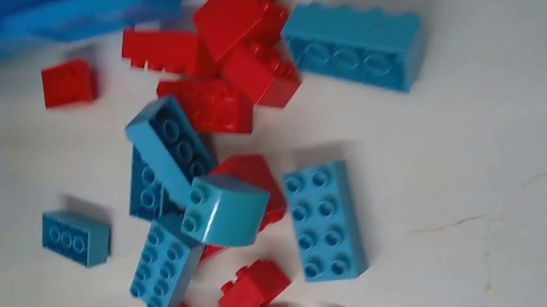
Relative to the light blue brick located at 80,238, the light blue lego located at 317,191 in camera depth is closer.
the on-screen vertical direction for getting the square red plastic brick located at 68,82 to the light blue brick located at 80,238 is down
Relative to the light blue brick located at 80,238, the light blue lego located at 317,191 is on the right in the image.
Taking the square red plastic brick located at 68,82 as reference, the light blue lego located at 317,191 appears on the right side in the photo.
